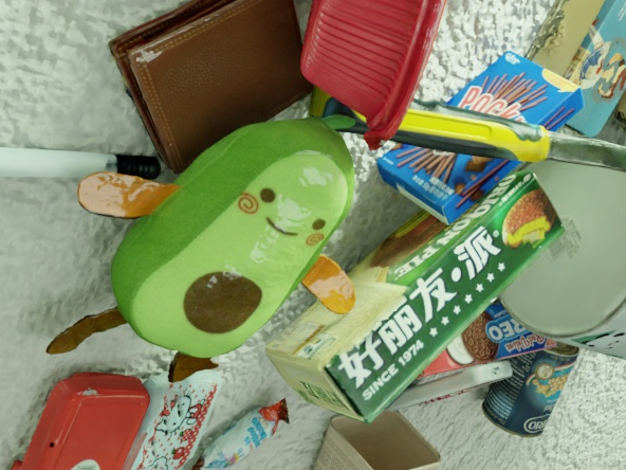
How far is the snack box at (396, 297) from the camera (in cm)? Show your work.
Opposite edges: (301, 397), (541, 188)
Real size ≈ 25.6 cm
Apparent size = sqrt((541 - 301)^2 + (397 - 188)^2) = 318 px
Focal length ≈ 970 px
Depth = focal length * real size / apparent size = 970 * 25.6 / 318 = 78.1 cm
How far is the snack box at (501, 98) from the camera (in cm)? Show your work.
Opposite edges: (404, 197), (553, 73)
Real size ≈ 15.7 cm
Apparent size = sqrt((553 - 404)^2 + (197 - 73)^2) = 194 px
Depth = focal length * real size / apparent size = 970 * 15.7 / 194 = 78.5 cm
